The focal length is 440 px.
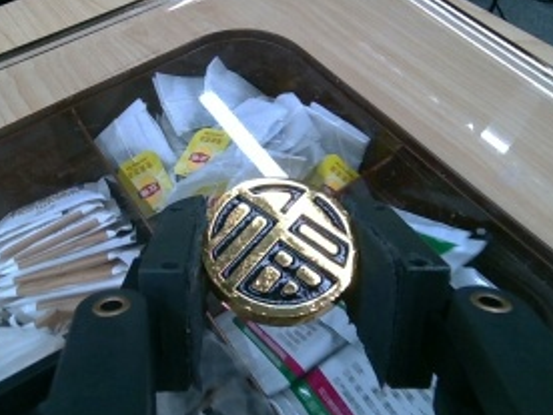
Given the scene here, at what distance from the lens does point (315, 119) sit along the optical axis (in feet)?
0.80

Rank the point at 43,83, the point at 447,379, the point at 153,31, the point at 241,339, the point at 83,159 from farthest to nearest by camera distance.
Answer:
1. the point at 153,31
2. the point at 43,83
3. the point at 83,159
4. the point at 241,339
5. the point at 447,379

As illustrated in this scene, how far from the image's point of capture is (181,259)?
7.4cm

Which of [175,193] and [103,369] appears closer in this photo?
[103,369]

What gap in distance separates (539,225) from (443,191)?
0.10 meters

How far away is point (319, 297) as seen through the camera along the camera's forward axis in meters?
0.09

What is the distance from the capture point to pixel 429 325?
7.7cm

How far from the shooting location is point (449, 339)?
0.07 meters

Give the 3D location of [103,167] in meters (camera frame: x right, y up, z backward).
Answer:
(-0.099, 0.023, -0.240)

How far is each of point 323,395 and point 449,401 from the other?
10.2 centimetres

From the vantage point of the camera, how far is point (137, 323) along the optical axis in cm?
6.1

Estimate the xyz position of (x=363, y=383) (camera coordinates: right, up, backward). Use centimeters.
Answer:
(3.2, -6.6, -16.7)

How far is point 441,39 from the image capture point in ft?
1.19

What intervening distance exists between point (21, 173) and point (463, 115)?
0.29m

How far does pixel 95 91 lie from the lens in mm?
234

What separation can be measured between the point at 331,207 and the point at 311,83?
0.17 metres

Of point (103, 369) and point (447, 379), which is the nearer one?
point (103, 369)

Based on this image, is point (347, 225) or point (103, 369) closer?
point (103, 369)

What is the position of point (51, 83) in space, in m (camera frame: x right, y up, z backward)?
(-0.175, 0.097, -0.321)

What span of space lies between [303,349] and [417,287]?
10.8 cm

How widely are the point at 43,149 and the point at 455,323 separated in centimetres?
23.1

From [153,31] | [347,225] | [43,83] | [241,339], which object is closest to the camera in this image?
[347,225]

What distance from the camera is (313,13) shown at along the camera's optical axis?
1.243ft
